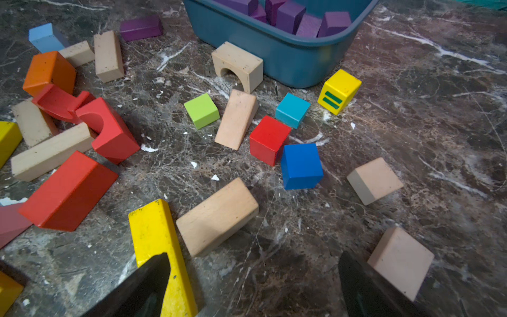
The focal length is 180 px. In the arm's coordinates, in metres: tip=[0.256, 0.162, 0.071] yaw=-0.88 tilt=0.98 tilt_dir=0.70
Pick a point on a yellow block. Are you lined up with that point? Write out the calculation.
Yellow block: at (153, 233)
Where the gripper would land if lowered straight down: (252, 267)
Error right in the image: about -0.082 m
Error up in the image: about 0.022 m
Image right, in the arm's axes = (cos(yaw), sin(yaw)) = (cos(-0.88), sin(-0.88)) = (0.637, -0.771)
Image up, in the arm's axes = (-sin(yaw), cos(yaw)) = (0.771, 0.637)
Move = error right * image right + error up * image up = -0.082 * (0.637, -0.771) + 0.022 * (0.771, 0.637) = (-0.035, 0.077) m
Goal = tip + move = (0.256, 0.162) + (-0.035, 0.077) = (0.221, 0.239) m
Distance to move = sqrt((-0.035)^2 + 0.077^2) = 0.085 m
Lined up (within 0.02 m)? 0.085 >= 0.02, so no
